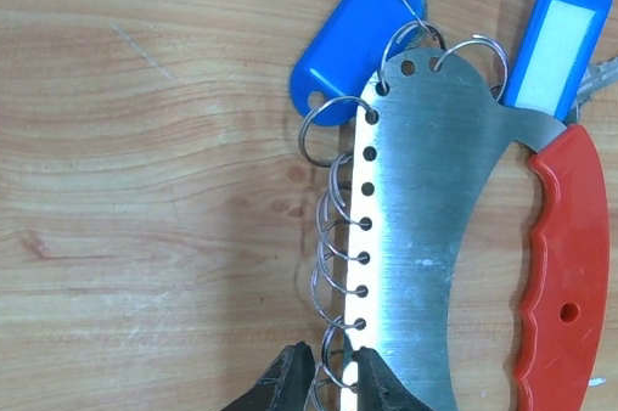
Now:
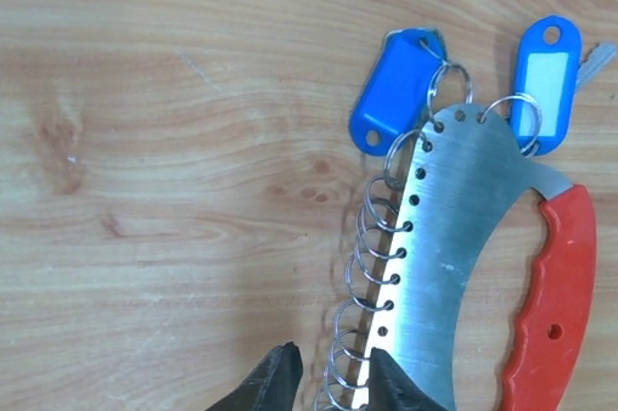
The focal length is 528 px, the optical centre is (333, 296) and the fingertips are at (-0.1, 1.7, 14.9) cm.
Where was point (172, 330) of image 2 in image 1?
[111, 371]
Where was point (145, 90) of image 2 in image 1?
[71, 75]
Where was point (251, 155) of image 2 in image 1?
[208, 158]
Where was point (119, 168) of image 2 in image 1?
[41, 173]
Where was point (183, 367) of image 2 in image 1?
out of view
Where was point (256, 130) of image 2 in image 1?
[214, 127]
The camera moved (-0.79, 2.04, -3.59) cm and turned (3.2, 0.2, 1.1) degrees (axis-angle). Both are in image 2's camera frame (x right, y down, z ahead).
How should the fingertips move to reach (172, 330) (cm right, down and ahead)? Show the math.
Same point in image 1: (111, 371)
Lens distortion: small
With the camera's turn undone = (111, 371) rotated by (-3.2, -0.2, -1.1) degrees = (108, 406)
Disparity in y = 406 - 330 = 76 px
Pixels from centre = 406 - 296 = 110 px
Depth = (focal length × move down - pixels from centre × move ahead) / disparity = (528 × 2.04 - 110 × (-3.59)) / 76 = (1077.12 - (-394.9)) / 76 = 1472.02 / 76 = 19.4 cm
Right of the camera = (x - centre x) × depth / focal length = (172 - 333) × 19.4 / 528 = -5.9 cm
Down from the camera = (y - centre y) × depth / focal length = (330 - 296) × 19.4 / 528 = 1.2 cm
Offset = (right, down, depth) - fingertips = (-5.9, 1.2, 19.4) - (-0.1, 1.7, 14.9) = (-5.8, -0.5, 4.5) cm
Between the fingers? no
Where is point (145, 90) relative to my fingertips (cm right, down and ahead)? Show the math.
Same point in image 1: (71, 75)
Lens distortion: small
With the camera's turn undone = (71, 75) rotated by (-3.2, -0.2, -1.1) degrees = (70, 113)
Disparity in x = 70 - 145 = -75 px
Pixels from centre = 70 - 333 = -263 px
Depth = (focal length × move right - pixels from centre × move ahead) / disparity = (528 × (-0.79) - (-263) × (-3.59)) / (-75) = (-417.12 - 944.17) / (-75) = -1361.29 / (-75) = 18.2 cm
Right of the camera = (x - centre x) × depth / focal length = (145 - 333) × 18.2 / 528 = -6.5 cm
Down from the camera = (y - centre y) × depth / focal length = (90 - 296) × 18.2 / 528 = -7.1 cm
Offset = (right, down, depth) - fingertips = (-6.5, -7.1, 18.2) - (-0.1, 1.7, 14.9) = (-6.4, -8.8, 3.3) cm
Between the fingers? no
